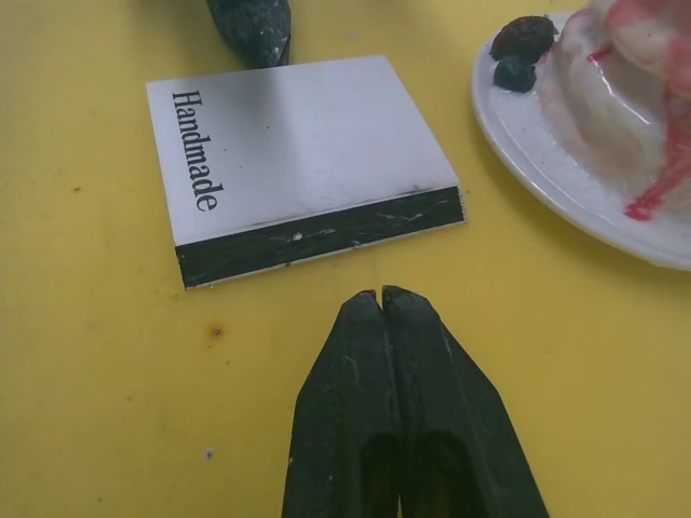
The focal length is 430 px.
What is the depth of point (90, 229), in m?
0.115
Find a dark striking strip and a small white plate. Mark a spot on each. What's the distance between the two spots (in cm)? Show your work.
Dark striking strip: pixel (229, 256), depth ≈ 11.4 cm
Small white plate: pixel (516, 130), depth ≈ 13.9 cm
Difference across the image ≈ 9.7 cm
Depth difference = 13.9 − 11.4 = 2.5 cm
Straight-line distance = √(difference across the image² + depth difference²) = √(9.7² + 2.5²) = 10.0 cm
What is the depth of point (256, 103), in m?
0.142
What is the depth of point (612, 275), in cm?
13.4
